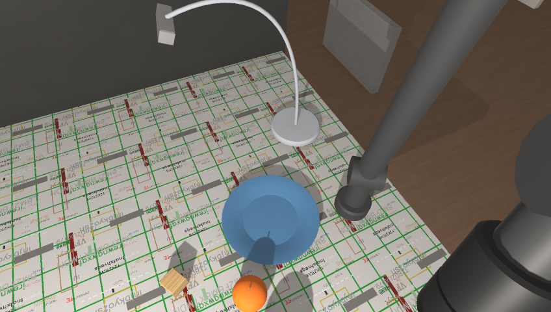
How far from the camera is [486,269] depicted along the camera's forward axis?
206 mm

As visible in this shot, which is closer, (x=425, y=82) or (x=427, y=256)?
(x=425, y=82)

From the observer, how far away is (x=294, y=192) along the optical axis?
2.451ft

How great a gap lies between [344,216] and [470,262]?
50.2cm

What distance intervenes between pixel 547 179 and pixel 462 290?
0.307ft

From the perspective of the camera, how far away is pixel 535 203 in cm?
18.4

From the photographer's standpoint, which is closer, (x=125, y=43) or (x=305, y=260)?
(x=305, y=260)

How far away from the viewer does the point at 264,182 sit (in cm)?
75.8

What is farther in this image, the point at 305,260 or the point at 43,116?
the point at 43,116

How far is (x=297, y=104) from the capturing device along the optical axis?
806 mm

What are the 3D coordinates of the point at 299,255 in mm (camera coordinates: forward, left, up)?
(651, -50, -203)

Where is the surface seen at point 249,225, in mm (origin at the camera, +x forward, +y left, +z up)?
(703, 58, -153)

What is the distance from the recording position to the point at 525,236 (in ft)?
0.637

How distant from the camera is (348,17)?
1944 millimetres

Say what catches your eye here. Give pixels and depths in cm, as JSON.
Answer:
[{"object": "block", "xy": [173, 282], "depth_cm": 59.6}, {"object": "plate", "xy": [270, 220], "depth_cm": 71.2}]

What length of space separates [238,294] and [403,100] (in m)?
0.426

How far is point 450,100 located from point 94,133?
1977mm

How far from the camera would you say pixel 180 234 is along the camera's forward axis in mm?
688
